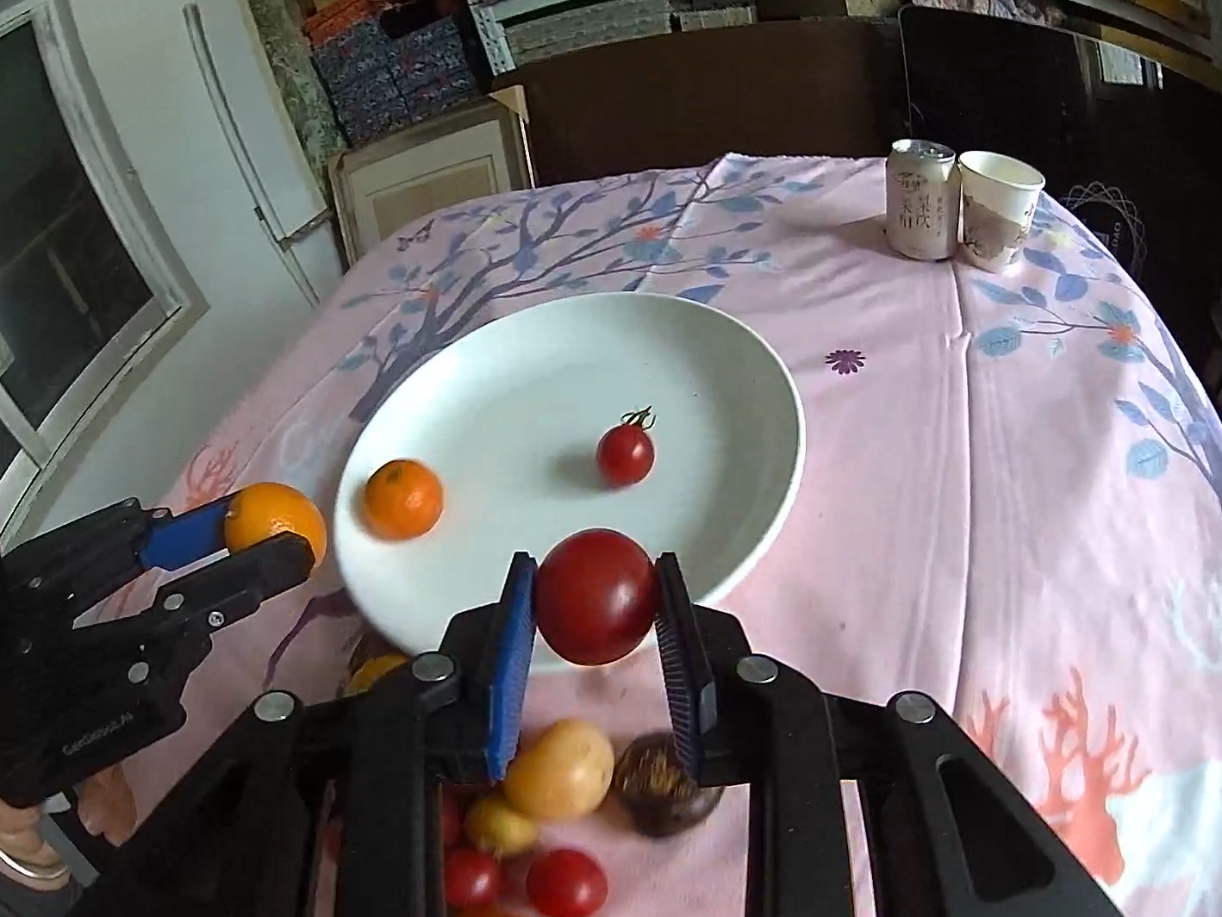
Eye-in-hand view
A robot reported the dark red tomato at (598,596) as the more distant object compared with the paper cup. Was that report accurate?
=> no
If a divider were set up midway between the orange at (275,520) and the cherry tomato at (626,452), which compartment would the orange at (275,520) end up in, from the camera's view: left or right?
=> left
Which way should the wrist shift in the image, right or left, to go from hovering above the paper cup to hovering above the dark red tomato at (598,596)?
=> left
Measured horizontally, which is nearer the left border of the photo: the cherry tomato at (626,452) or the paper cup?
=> the cherry tomato
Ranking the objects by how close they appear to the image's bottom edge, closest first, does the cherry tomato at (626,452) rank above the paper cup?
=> yes
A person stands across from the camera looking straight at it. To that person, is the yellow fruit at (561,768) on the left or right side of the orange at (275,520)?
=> left
